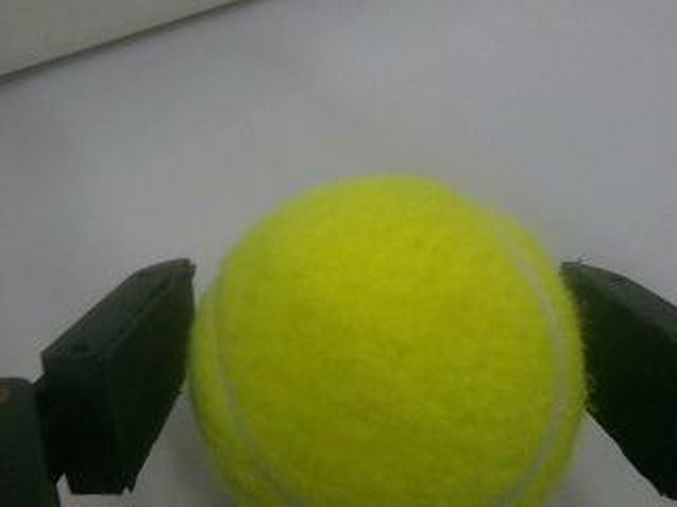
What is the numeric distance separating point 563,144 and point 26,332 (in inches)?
7.29

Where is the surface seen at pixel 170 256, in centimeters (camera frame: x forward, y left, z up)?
(13.7, 5.1, -0.1)

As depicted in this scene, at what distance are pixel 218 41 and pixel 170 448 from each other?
0.17 meters

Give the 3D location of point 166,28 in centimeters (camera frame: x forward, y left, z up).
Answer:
(20.0, 7.6, 10.0)

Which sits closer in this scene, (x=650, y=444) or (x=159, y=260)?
(x=650, y=444)

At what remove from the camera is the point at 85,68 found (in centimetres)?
18.4

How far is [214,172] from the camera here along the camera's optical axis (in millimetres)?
156

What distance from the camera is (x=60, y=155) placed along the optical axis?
15.8cm

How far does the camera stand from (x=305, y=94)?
0.18 metres

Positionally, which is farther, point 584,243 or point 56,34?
point 56,34

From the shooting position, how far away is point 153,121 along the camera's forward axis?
0.17 meters

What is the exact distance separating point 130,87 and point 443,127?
123mm

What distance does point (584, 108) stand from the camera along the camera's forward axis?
183 millimetres

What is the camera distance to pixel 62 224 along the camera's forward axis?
142 mm

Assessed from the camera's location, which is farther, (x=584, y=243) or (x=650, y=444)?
(x=584, y=243)

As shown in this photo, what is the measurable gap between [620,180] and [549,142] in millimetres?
28

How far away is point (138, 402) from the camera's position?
0.203 ft
